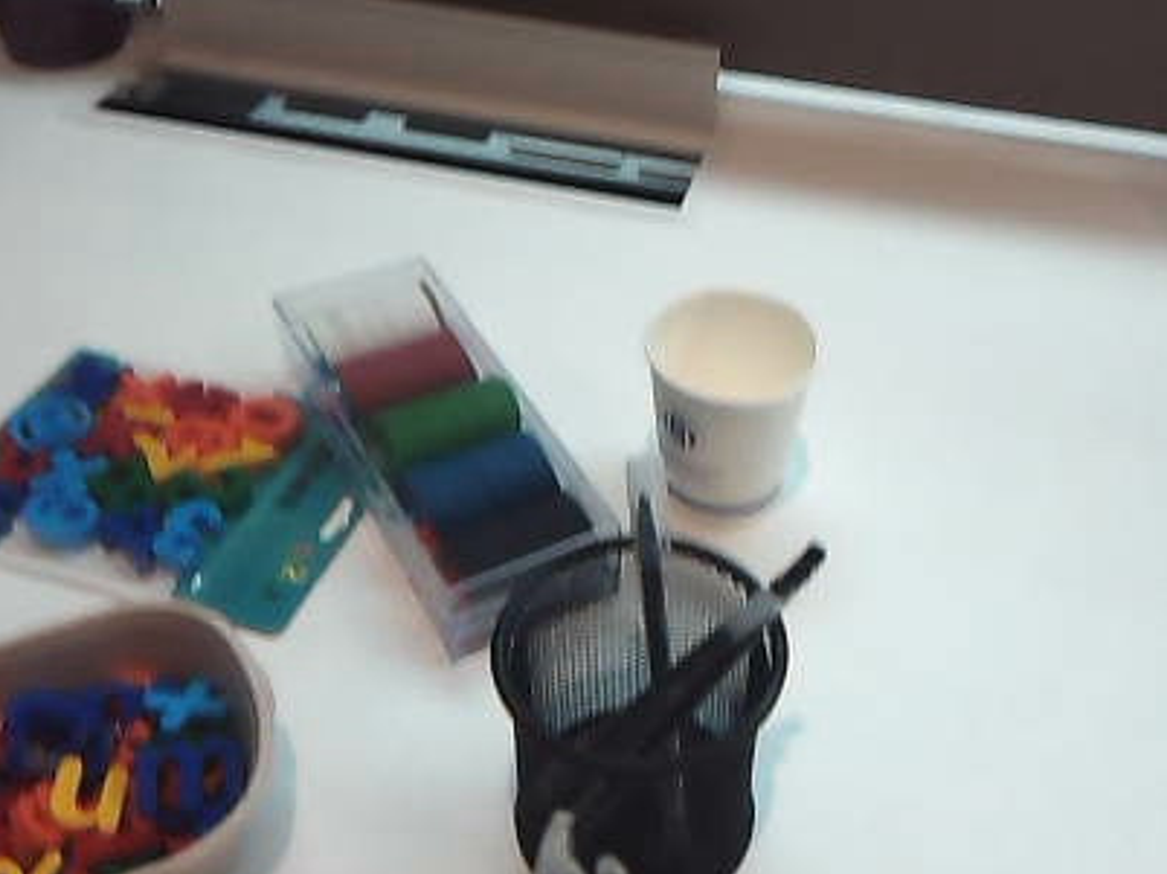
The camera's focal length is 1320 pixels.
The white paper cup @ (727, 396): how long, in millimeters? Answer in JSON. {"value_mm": 95}
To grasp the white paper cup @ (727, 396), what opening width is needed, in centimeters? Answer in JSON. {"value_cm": 6.1}
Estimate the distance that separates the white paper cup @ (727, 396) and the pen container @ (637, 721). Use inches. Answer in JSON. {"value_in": 6.4}
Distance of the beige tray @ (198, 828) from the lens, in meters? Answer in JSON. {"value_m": 0.434}
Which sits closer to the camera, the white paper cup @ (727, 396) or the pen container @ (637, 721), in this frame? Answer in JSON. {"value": "pen container"}
